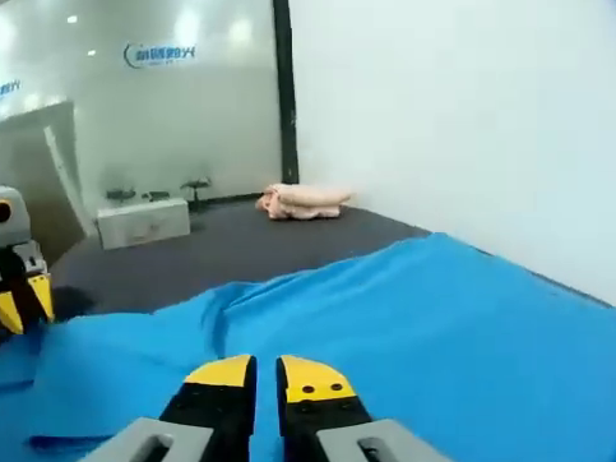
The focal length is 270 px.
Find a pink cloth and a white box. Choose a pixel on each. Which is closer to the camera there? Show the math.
Pink cloth: at (304, 201), depth ~ 57.6 cm
White box: at (144, 222), depth ~ 47.3 cm
Compare the depths: 47.3 < 57.6
Closer to the camera: white box
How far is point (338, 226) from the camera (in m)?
0.532
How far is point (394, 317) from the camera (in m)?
0.218
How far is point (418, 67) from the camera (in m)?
0.403
